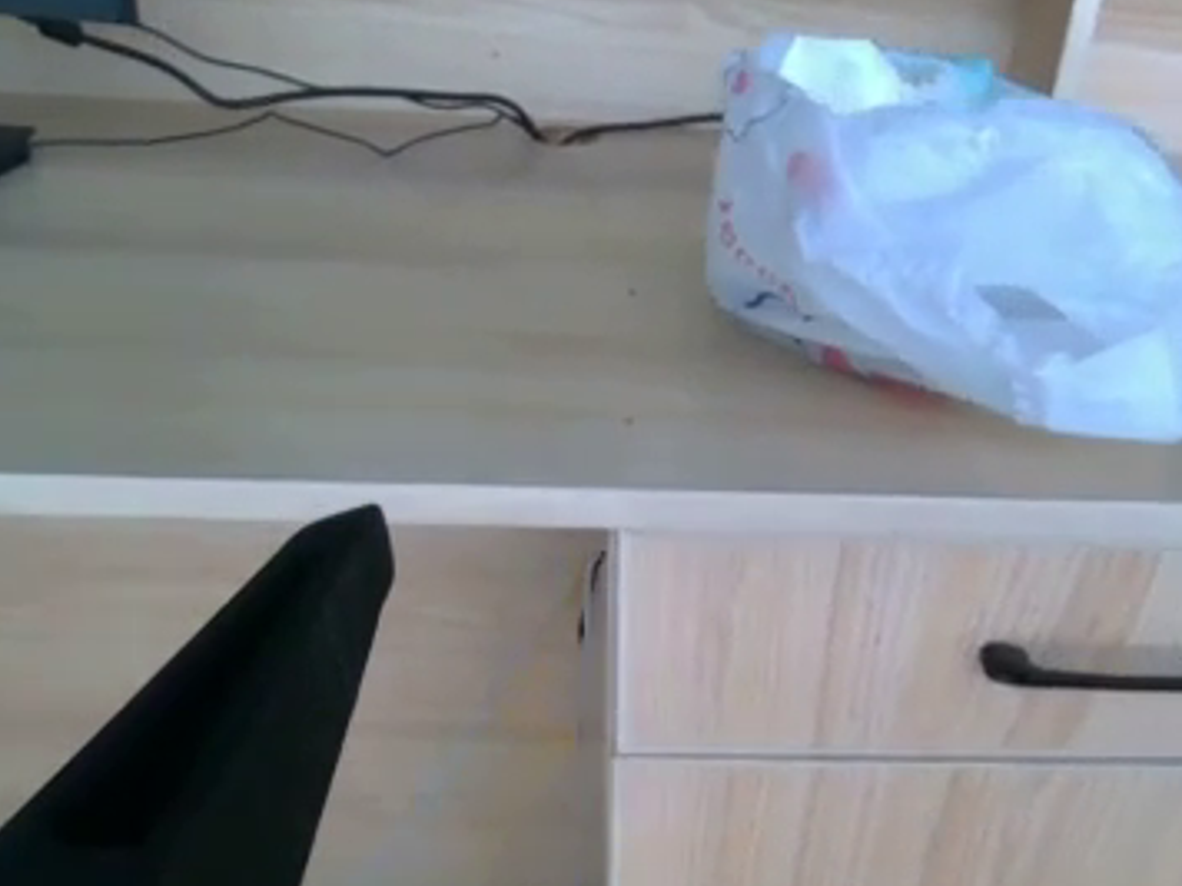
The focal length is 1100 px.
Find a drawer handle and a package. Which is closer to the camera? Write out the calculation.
Drawer handle: pixel (1011, 668), depth ≈ 48.6 cm
Package: pixel (967, 237), depth ≈ 38.2 cm
Comparison: 38.2 < 48.6
Closer: package
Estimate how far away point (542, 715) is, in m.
1.167
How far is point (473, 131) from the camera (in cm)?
76.9
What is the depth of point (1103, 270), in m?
0.390
